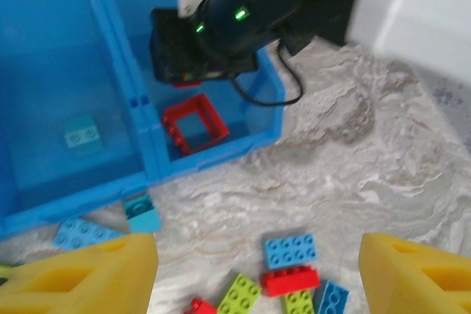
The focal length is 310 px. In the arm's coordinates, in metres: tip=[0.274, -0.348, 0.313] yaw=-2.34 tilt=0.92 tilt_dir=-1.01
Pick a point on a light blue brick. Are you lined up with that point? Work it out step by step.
Light blue brick: pixel (294, 251)
Going straight down, the gripper lands at: (180, 269)
Error right in the picture ≈ 0.132 m
Error up in the picture ≈ 0.022 m
Picture right, in the arm's axes = (cos(yaw), sin(yaw)) = (cos(-2.34), sin(-2.34)) = (-0.696, -0.718)
Picture up, in the arm's axes = (-sin(yaw), cos(yaw)) = (0.718, -0.696)
Move = error right × picture right + error up × picture up = 0.132 × (-0.696, -0.718) + 0.022 × (0.718, -0.696) = (-0.076, -0.110) m
Target = tip + move = (0.274, -0.348) + (-0.076, -0.110) = (0.198, -0.458) m
Length of the move = √((-0.076)² + (-0.110)²) = 0.134 m
Lined up (within 0.02 m)? 0.134 ≥ 0.02, so no
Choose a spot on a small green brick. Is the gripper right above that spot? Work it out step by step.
Small green brick: pixel (297, 304)
Going straight down, the gripper lands at: (180, 269)
Error right in the picture ≈ 0.135 m
Error up in the picture ≈ -0.035 m
Picture right, in the arm's axes = (cos(yaw), sin(yaw)) = (cos(-2.34), sin(-2.34)) = (-0.696, -0.718)
Picture up, in the arm's axes = (-sin(yaw), cos(yaw)) = (0.718, -0.696)
Move = error right × picture right + error up × picture up = 0.135 × (-0.696, -0.718) + (-0.035) × (0.718, -0.696) = (-0.119, -0.073) m
Target = tip + move = (0.274, -0.348) + (-0.119, -0.073) = (0.155, -0.421) m
Length of the move = √((-0.119)² + (-0.073)²) = 0.140 m
Lined up (within 0.02 m)? 0.140 ≥ 0.02, so no
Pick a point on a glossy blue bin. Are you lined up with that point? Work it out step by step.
Glossy blue bin: pixel (75, 25)
Going straight down, the gripper lands at: (180, 269)
Error right in the picture ≈ -0.160 m
Error up in the picture ≈ 0.271 m
Picture right, in the arm's axes = (cos(yaw), sin(yaw)) = (cos(-2.34), sin(-2.34)) = (-0.696, -0.718)
Picture up, in the arm's axes = (-sin(yaw), cos(yaw)) = (0.718, -0.696)
Move = error right × picture right + error up × picture up = -0.160 × (-0.696, -0.718) + 0.271 × (0.718, -0.696) = (0.306, -0.074) m
Target = tip + move = (0.274, -0.348) + (0.306, -0.074) = (0.580, -0.422) m
Length of the move = √(0.306² + (-0.074)²) = 0.315 m
Lined up (within 0.02 m)? 0.315 ≥ 0.02, so no
